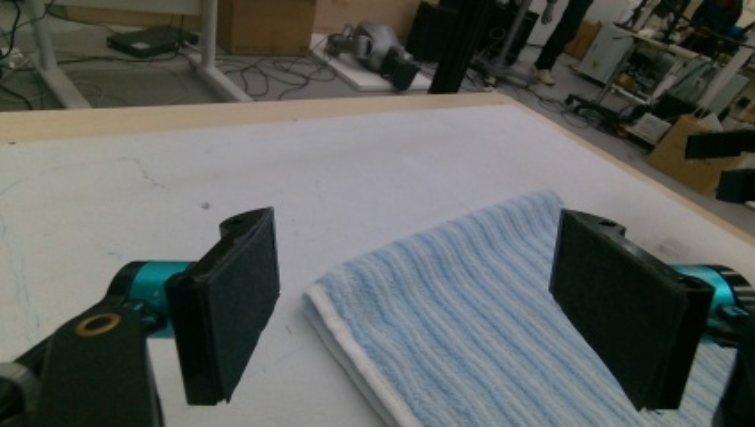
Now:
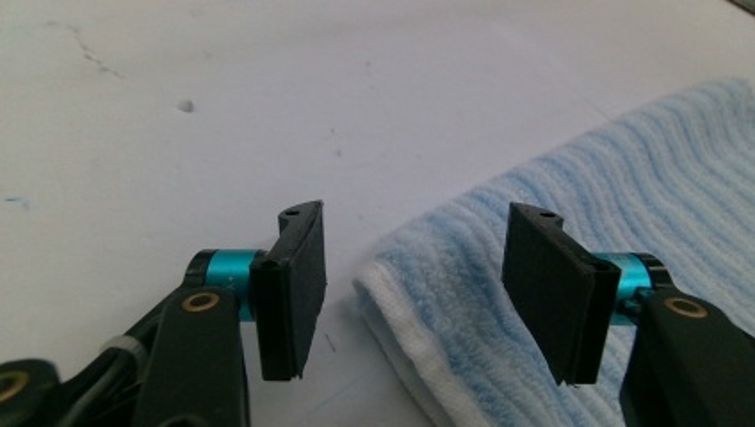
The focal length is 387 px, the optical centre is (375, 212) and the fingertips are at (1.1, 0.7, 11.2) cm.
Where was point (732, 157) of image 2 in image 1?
[547, 237]
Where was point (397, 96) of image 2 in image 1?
[335, 200]
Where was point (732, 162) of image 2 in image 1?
[545, 240]
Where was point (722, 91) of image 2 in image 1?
[538, 198]
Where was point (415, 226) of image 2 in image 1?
[338, 267]
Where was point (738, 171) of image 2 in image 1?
[547, 245]
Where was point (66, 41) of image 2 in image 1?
[132, 168]
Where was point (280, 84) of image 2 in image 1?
[261, 193]
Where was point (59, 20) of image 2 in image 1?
[128, 156]
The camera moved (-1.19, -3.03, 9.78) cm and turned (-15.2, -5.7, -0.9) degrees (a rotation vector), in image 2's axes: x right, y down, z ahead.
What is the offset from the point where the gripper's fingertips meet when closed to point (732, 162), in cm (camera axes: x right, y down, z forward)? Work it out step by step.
Match in image 1: (545, 240)
Lens distortion: small
Corrected for the turn = (545, 240) rotated by (15.2, 5.7, 0.9) degrees = (597, 138)
Parallax in x = 597 - 732 = -135 px
Pixels from centre = 597 - 375 = 222 px
Depth = (focal length × move right - pixels from centre × move ahead) / parallax = (387 × (-1.19) - 222 × 9.78) / (-135) = (-460.53 - 2171.16) / (-135) = -2631.69 / (-135) = 19.5 cm
Right of the camera ≈ 18.2 cm
Down from the camera ≈ -2.5 cm
Offset = (right, down, depth) - fingertips = (18.2, -2.5, 19.5) - (1.1, 0.7, 11.2) = (17.1, -3.2, 8.3) cm
Between the fingers? no
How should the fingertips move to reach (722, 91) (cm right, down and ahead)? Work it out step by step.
Match in image 1: (538, 198)
Lens distortion: small
Corrected for the turn = (538, 198) rotated by (15.2, 5.7, 0.9) degrees = (596, 91)
Parallax in x = 596 - 722 = -126 px
Pixels from centre = 596 - 375 = 221 px
Depth = (focal length × move right - pixels from centre × move ahead) / parallax = (387 × (-1.19) - 221 × 9.78) / (-126) = (-460.53 - 2161.38) / (-126) = -2621.91 / (-126) = 20.8 cm
Right of the camera ≈ 18.8 cm
Down from the camera ≈ -6.6 cm
Offset = (right, down, depth) - fingertips = (18.8, -6.6, 20.8) - (1.1, 0.7, 11.2) = (17.7, -7.3, 9.6) cm
Between the fingers? no
